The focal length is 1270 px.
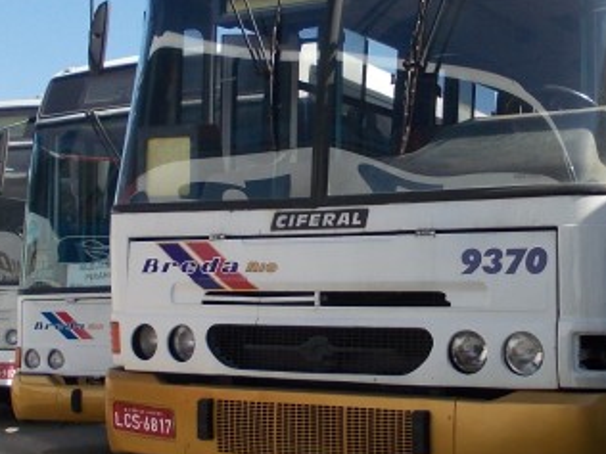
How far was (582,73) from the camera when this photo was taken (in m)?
5.38

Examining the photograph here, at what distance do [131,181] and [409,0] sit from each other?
5.95 ft

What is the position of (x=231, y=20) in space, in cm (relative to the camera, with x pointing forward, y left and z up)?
(638, 36, 105)

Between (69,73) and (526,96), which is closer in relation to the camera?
(526,96)

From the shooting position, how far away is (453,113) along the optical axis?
18.2ft

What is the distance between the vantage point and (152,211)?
6.40 meters

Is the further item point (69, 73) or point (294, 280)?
point (69, 73)

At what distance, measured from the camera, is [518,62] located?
5.46 meters

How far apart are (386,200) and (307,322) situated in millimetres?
686

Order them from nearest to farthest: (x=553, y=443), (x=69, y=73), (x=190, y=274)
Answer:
(x=553, y=443), (x=190, y=274), (x=69, y=73)

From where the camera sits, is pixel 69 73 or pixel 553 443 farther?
pixel 69 73

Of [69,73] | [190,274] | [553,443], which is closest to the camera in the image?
[553,443]

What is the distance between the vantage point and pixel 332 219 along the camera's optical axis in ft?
18.7

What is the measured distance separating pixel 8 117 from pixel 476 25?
928 cm

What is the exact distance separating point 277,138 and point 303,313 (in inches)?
33.2

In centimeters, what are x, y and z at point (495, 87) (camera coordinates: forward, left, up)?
(546, -84, 61)

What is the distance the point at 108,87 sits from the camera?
10960 millimetres

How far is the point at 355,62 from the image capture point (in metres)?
5.79

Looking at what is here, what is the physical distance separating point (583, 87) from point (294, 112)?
1381 mm

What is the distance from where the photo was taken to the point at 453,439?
17.2 feet

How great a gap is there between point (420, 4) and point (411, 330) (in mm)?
1465

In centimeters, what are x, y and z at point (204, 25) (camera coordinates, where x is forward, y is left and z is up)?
(652, 51, 104)

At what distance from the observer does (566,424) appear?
5040 mm
